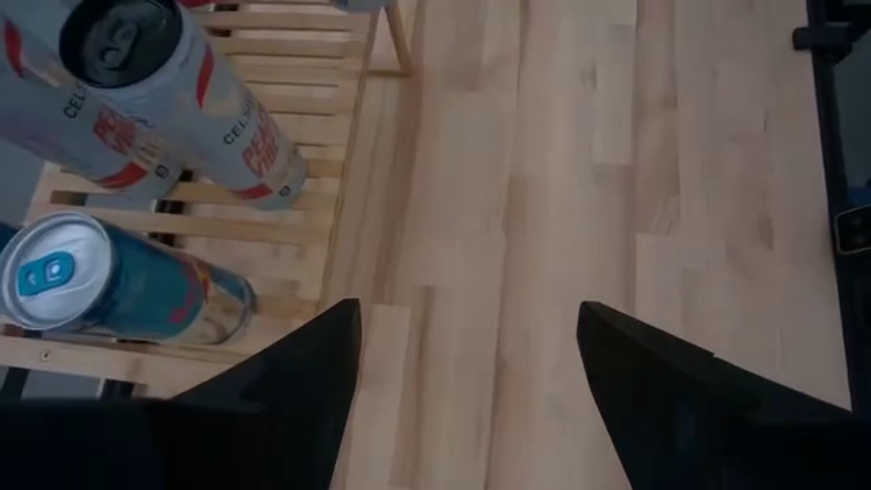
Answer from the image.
TCP lateral offset to the white canned beverage located at x=59, y=121 ... left 22.0 centimeters
the can located at x=95, y=279 left or right of hand ... left
the white canned beverage located at x=59, y=121 forward offset from the fingertips along the gripper's pointing direction ... 15.2 centimeters
the can located at x=95, y=279 forward offset from the fingertips along the gripper's pointing direction ... 6.6 centimeters
Gripper-view vertical move to the white canned beverage located at x=59, y=121 ... up
